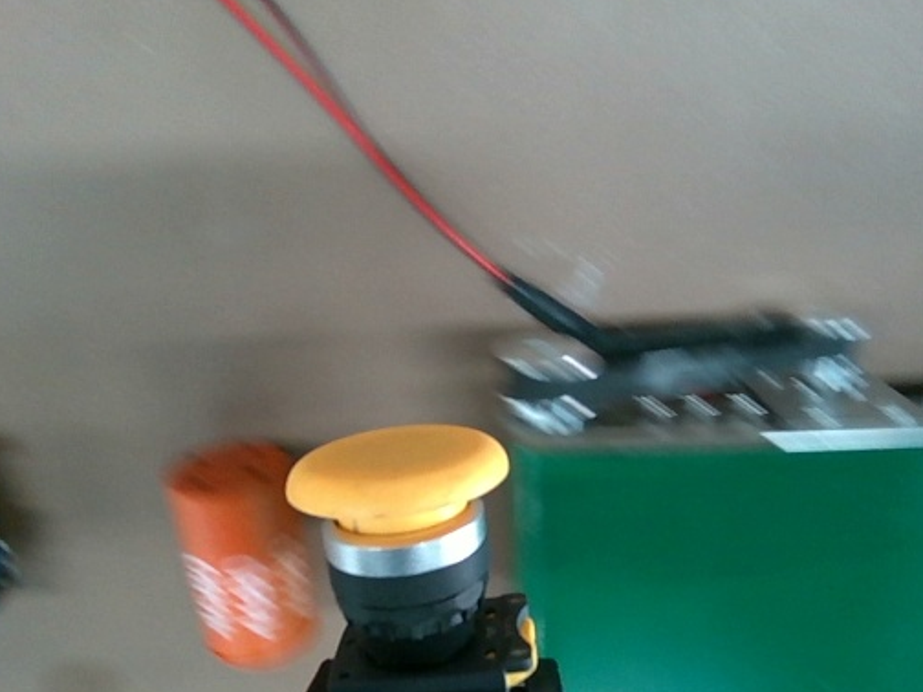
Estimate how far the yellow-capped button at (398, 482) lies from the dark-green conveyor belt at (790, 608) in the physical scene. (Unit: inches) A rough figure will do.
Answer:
I get 7 inches.
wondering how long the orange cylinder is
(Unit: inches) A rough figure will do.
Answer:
It's 4 inches long.
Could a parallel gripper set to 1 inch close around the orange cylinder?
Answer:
no
